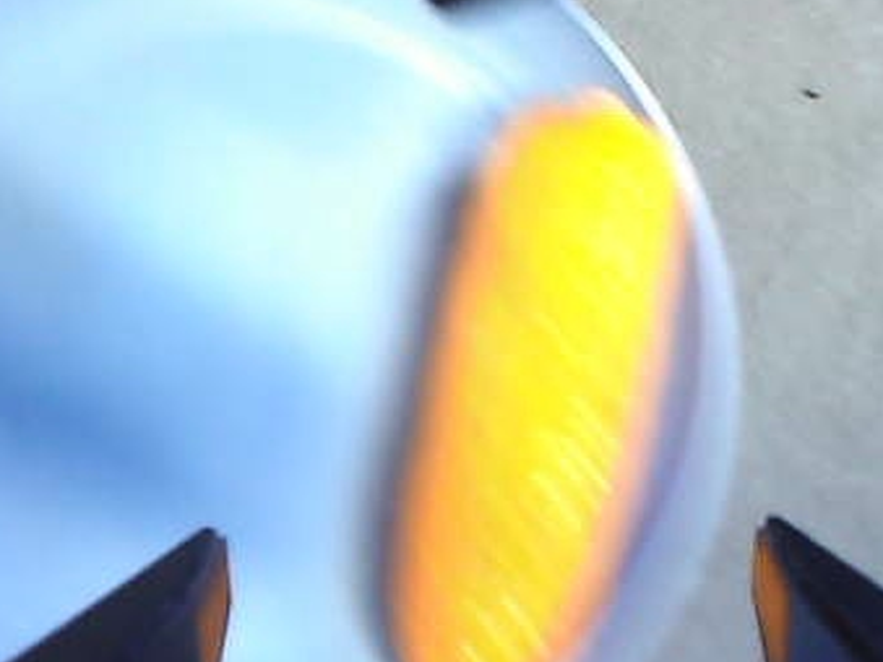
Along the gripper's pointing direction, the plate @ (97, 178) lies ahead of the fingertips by 139 mm.
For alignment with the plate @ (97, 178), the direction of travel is left.
